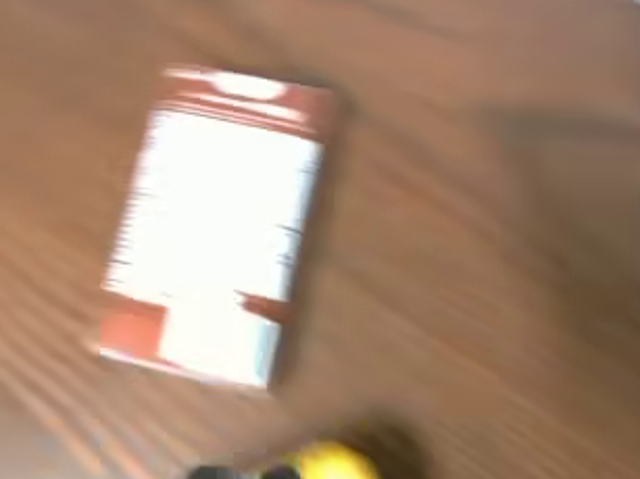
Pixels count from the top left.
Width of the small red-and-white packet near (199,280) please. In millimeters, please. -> 85 mm, roughly.
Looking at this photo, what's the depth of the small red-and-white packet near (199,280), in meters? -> About 0.313 m from the camera.
